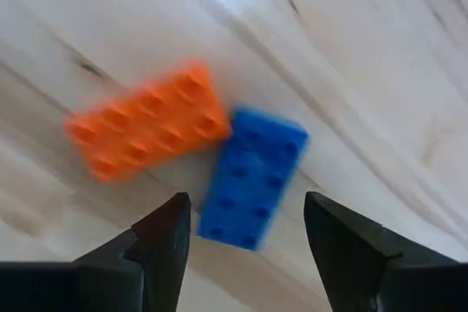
To widen the gap between the blue block @ (263, 147) and the orange block @ (158, 124), which way in the picture should the blue block @ (263, 147) be slid, right or left? Answer in JSON. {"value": "right"}
To make the blue block @ (263, 147)'s bounding box enclose the orange block @ (158, 124) as well, do you extend it on the right or left side? Answer in JSON. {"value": "left"}
